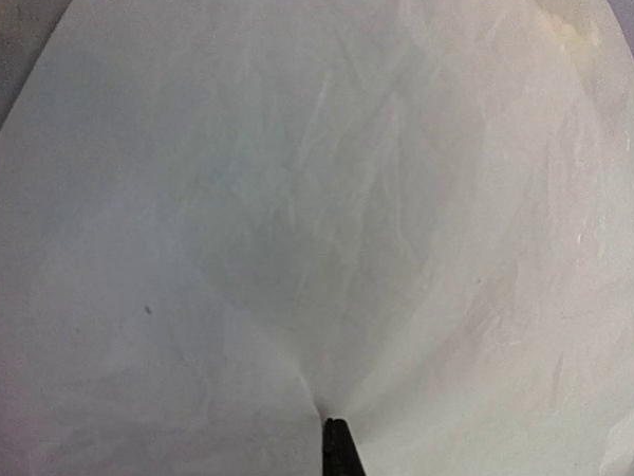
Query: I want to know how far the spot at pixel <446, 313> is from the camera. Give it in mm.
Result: The camera is 98 millimetres from the spot at pixel <446, 313>.
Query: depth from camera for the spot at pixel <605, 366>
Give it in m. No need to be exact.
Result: 0.12 metres or so.
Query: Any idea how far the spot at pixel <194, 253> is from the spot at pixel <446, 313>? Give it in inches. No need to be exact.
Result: Roughly 3 inches in a straight line.
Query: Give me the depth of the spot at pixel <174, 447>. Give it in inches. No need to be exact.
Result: Close to 3 inches.
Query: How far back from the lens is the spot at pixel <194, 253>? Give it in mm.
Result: I'd say 84 millimetres.
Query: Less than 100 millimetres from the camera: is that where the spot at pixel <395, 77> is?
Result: yes
